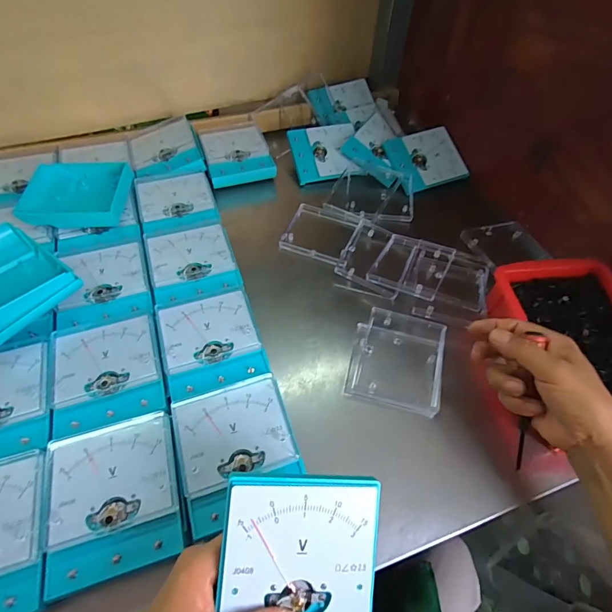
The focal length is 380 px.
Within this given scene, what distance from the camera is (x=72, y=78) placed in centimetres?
54.3

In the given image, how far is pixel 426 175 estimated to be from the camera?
1.921 feet

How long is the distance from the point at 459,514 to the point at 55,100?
29.19 inches

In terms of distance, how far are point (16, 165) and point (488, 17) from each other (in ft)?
2.232

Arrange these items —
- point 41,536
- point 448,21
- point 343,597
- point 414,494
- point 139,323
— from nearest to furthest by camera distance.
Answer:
point 343,597
point 41,536
point 414,494
point 139,323
point 448,21

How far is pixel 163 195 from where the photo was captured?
51.8 cm

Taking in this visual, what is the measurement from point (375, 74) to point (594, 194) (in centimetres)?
43.8

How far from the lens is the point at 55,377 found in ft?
1.186

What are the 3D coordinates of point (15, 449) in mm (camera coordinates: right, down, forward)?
(-250, 123, 324)

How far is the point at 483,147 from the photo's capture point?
0.561m

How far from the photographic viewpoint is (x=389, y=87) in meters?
0.690

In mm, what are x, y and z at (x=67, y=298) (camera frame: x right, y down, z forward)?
(-261, -8, 412)

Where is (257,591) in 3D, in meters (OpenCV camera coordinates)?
(-0.029, 0.172, 0.226)

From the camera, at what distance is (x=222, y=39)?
22.45 inches

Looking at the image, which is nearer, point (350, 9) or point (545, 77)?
point (545, 77)

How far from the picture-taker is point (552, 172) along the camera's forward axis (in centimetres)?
46.6

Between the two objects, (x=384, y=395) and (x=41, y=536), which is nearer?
(x=41, y=536)

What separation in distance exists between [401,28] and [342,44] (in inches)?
3.93

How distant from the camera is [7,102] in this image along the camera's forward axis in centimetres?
54.4

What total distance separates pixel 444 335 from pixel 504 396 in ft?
0.329

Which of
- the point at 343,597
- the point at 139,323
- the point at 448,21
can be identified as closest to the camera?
the point at 343,597

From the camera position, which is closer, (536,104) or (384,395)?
(384,395)

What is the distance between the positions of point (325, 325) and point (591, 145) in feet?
1.148
